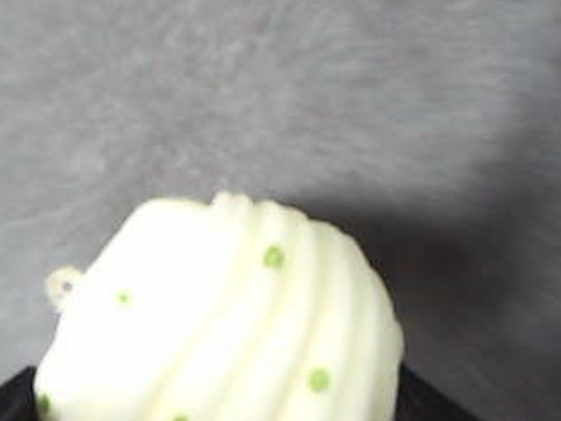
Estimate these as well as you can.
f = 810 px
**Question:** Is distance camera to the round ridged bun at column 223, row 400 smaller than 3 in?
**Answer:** No

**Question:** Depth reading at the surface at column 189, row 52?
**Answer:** 6.0 in

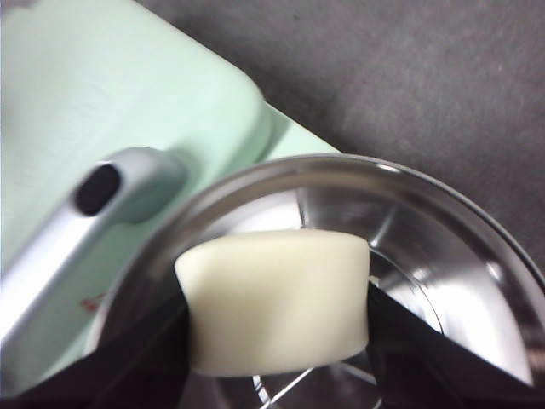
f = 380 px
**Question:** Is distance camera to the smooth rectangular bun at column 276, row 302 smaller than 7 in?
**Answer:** Yes

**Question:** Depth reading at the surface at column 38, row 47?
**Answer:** 8.8 in

